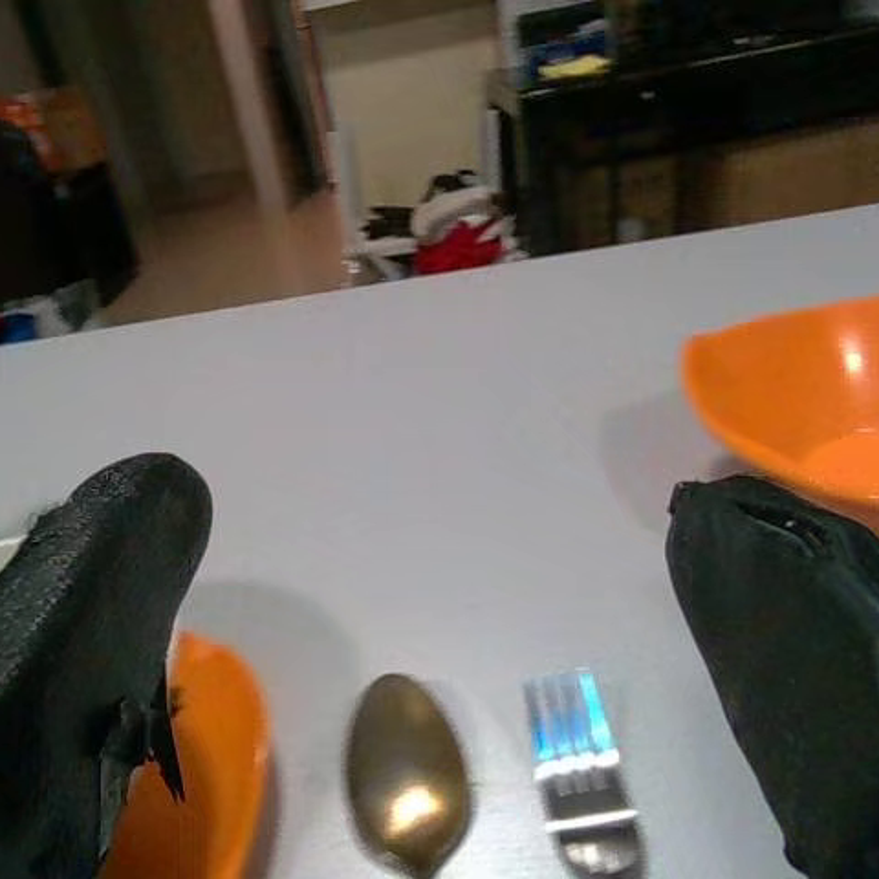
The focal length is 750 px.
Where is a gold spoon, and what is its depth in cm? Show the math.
Pixel: (409, 792)
Endpoints: (348, 788), (463, 765)
Size in pixels = √((463 − 348)² + (788 − 765)²) = 117 px
Real size ≈ 4.0 cm
Distance = focal length × real size ÷ size in pixels = 750 × 4.0 ÷ 117 = 25.6 cm
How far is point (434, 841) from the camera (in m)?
0.23
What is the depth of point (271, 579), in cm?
36.4
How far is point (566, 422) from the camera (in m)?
0.44
